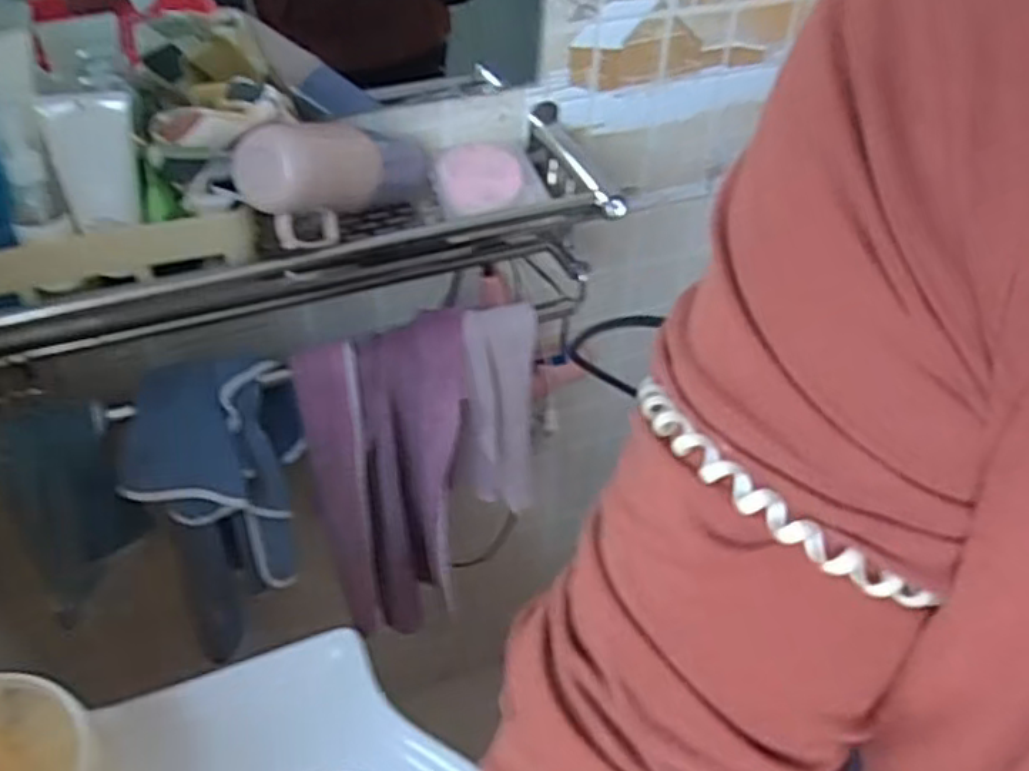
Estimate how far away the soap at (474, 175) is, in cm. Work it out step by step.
Opposite edges: (434, 180), (525, 180)
Physical span: about 8.1 cm
Span in the image = 525 - 434 = 91 px
Focal length: about 860 px
Distance from the camera = focal length * physical span / span in the image = 860 * 8.1 / 91 = 76.5 cm
